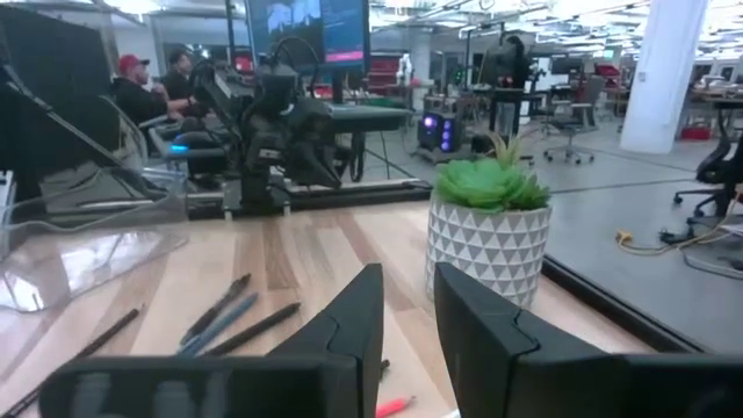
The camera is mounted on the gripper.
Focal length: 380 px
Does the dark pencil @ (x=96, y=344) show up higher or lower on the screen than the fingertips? Lower.
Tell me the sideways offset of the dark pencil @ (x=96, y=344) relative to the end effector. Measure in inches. Left by 11.1 in.
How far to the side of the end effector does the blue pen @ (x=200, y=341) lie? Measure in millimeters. Left by 180 mm.
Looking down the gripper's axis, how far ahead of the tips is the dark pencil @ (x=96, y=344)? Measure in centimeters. 20.0 cm.
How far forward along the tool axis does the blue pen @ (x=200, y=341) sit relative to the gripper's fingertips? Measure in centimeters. 20.2 cm.
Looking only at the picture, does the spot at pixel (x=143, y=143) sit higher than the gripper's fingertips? Yes.
